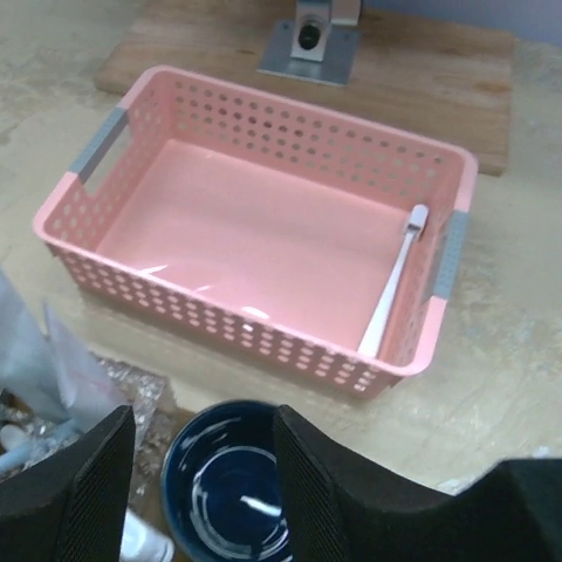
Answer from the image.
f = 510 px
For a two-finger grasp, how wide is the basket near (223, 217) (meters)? 0.296 meters
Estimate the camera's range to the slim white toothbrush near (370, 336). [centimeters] 41.1 centimeters
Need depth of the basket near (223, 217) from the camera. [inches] 18.9 inches
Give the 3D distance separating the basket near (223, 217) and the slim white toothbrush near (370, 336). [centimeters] 17.2 centimeters
